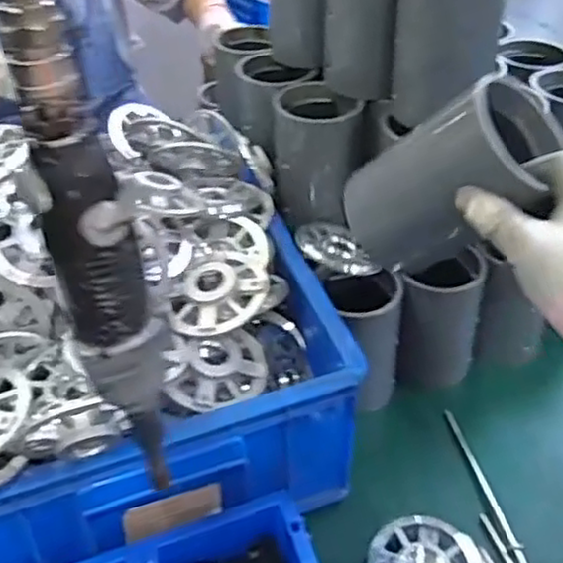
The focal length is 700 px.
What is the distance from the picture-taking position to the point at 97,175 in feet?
0.89

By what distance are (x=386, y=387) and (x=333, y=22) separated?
0.34m

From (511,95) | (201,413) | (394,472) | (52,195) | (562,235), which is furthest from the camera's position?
(394,472)

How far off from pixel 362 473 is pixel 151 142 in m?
0.34

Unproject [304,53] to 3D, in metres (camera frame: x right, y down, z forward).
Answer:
(0.023, -0.223, 0.657)

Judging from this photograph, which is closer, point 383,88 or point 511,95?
point 511,95

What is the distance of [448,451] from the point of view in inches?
24.86

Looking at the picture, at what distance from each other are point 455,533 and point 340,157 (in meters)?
0.32

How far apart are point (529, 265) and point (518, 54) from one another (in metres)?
0.42

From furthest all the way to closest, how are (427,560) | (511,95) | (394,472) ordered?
1. (394,472)
2. (427,560)
3. (511,95)

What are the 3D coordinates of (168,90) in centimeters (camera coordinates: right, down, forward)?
(-22.5, -38.1, 136.0)

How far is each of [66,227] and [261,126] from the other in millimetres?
420

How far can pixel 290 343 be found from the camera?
58.9 centimetres

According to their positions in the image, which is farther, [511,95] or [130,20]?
[130,20]

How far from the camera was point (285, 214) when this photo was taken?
66.7cm

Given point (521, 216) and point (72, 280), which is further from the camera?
point (521, 216)

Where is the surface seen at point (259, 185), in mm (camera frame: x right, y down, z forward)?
(-21, -90, 644)

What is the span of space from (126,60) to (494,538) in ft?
3.32

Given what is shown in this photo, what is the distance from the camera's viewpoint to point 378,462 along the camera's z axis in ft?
2.10

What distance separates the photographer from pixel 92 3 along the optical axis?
1.13 m

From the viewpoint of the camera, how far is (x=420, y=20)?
1.731ft

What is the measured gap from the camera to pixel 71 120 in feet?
0.85

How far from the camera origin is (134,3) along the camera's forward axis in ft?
4.13
